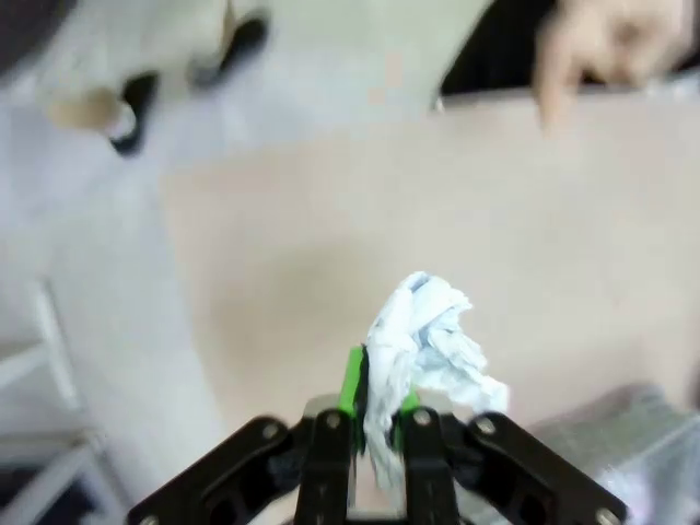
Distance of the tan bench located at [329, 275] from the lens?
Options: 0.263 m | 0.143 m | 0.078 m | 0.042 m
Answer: 0.263 m
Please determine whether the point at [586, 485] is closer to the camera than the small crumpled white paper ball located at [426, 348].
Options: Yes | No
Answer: Yes
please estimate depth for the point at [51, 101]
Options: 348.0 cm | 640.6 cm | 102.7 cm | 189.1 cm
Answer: 102.7 cm
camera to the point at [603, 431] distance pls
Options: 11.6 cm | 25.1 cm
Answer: 25.1 cm
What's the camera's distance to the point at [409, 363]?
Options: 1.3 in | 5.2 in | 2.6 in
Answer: 5.2 in
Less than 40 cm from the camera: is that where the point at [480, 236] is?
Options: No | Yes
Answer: Yes
